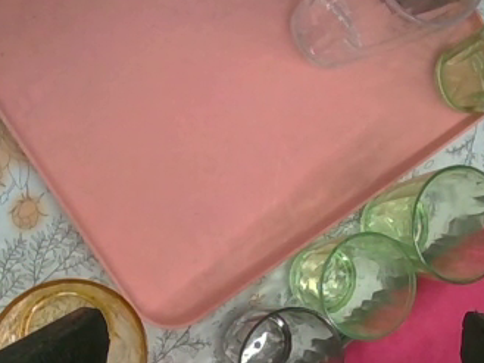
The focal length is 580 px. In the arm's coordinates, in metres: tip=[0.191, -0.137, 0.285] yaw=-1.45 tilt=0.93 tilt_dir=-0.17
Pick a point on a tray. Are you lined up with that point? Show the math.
Tray: pixel (127, 43)
Where the gripper would land if lowered vertically: (147, 278)
Offset right in the picture ≈ -0.015 m
Offset up in the picture ≈ 0.165 m
Picture right, in the arm's axes = (cos(yaw), sin(yaw)) = (cos(-1.45), sin(-1.45)) = (0.121, -0.993)
Picture up, in the arm's axes = (-sin(yaw), cos(yaw)) = (0.993, 0.121)
Move = offset right * picture right + offset up * picture up = -0.015 * (0.121, -0.993) + 0.165 * (0.993, 0.121) = (0.162, 0.035) m
Goal = tip + move = (0.191, -0.137) + (0.162, 0.035) = (0.353, -0.102) m
Length of the move = sqrt(0.162^2 + 0.035^2) = 0.166 m
Lined up (within 0.02 m)? 0.166 >= 0.02, so no
